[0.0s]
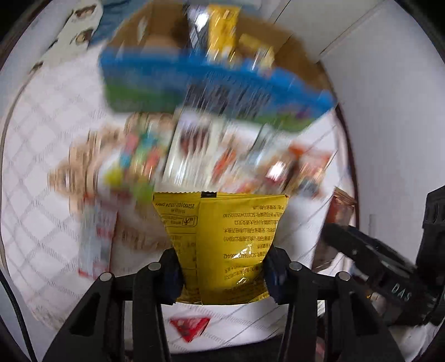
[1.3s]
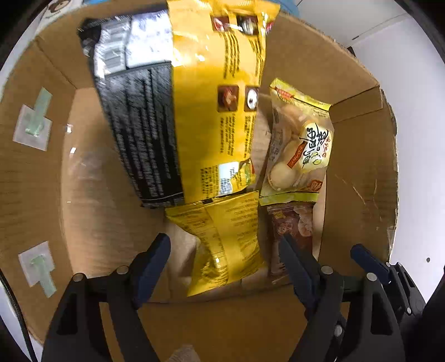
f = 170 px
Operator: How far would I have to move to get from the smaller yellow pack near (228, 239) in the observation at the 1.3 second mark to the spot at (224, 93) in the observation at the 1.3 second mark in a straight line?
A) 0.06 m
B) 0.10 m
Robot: B
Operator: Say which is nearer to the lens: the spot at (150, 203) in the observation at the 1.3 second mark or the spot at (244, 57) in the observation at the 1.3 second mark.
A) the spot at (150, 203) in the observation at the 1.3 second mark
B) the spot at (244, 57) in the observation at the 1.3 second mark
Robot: B
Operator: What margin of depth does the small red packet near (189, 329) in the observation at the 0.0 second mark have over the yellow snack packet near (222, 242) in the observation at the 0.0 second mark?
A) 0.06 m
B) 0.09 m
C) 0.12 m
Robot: C
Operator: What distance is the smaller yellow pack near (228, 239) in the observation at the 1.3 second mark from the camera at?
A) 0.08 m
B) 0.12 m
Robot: B
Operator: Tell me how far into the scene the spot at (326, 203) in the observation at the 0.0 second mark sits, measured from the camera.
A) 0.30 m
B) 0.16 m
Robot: A
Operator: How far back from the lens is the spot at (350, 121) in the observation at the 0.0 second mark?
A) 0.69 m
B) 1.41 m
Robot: B
